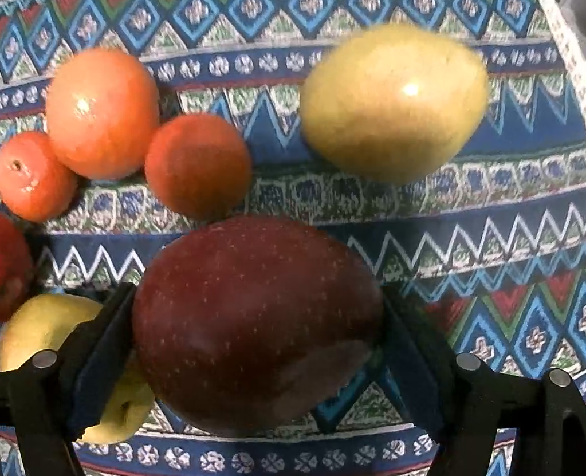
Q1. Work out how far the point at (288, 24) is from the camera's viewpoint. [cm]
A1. 18.0 centimeters.

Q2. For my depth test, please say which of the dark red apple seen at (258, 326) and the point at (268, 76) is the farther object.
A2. The point at (268, 76).

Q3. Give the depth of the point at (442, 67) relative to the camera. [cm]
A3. 11.2 centimeters.

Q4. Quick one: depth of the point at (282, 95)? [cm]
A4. 17.9 centimeters.

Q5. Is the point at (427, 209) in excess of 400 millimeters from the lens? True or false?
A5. False.

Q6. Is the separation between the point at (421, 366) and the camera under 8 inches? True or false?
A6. True.

